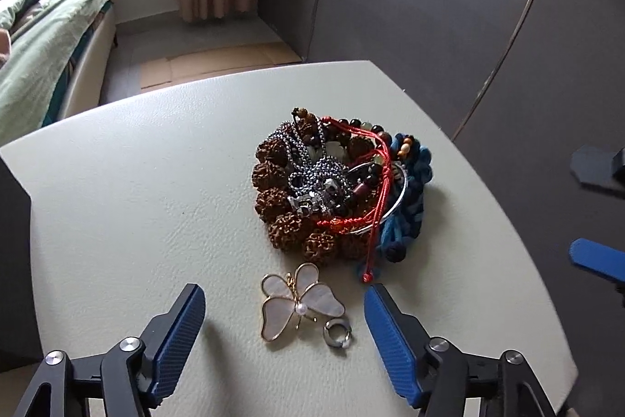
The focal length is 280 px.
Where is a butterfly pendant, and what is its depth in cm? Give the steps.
Pixel: (297, 295)
Endpoints: (262, 310), (329, 286)
Size in the image = √((329 - 262)² + (310 - 286)²) = 71 px
Real size ≈ 3.3 cm
Distance from the camera = focal length · real size / size in the image = 280 · 3.3 / 71 = 13.0 cm
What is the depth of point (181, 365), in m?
0.082
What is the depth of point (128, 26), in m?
1.148
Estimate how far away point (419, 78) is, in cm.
57.6
